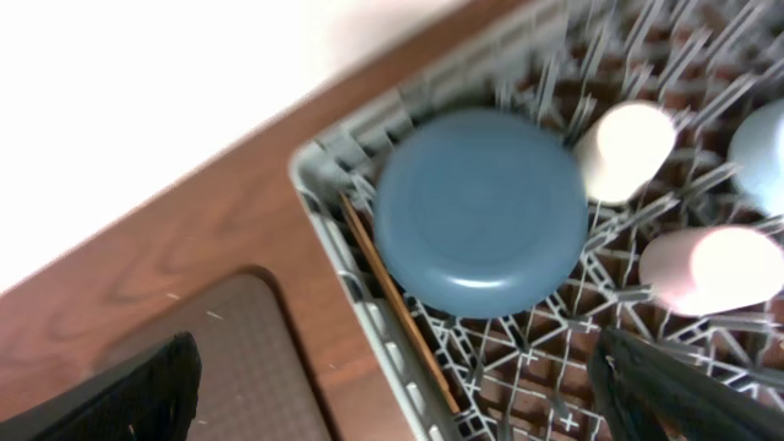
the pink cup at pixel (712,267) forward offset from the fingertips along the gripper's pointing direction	17.3 centimeters.
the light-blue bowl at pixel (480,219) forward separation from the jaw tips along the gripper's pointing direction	22.9 centimeters.
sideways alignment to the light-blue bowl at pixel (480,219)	Right: 7.5 centimeters.
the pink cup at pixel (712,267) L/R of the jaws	Right.
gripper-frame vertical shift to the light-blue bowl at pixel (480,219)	Down: 6.6 centimeters.
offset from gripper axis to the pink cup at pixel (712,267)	Right: 23.1 centimeters, down: 7.8 centimeters.
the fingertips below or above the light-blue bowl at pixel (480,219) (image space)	Below.
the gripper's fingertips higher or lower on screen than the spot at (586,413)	Higher.
